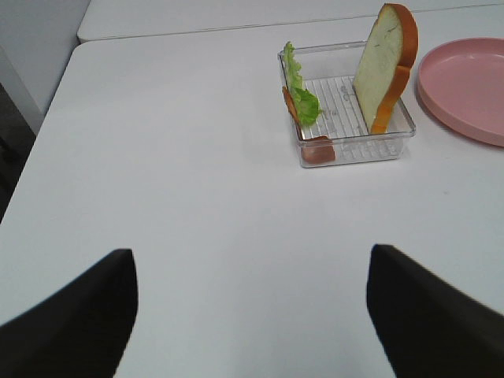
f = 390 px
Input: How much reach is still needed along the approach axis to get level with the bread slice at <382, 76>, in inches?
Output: In the pointing direction, the distance still to close between the jaws and the bread slice at <382, 76> is 14.6 in.
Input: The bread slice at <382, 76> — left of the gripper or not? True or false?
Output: false
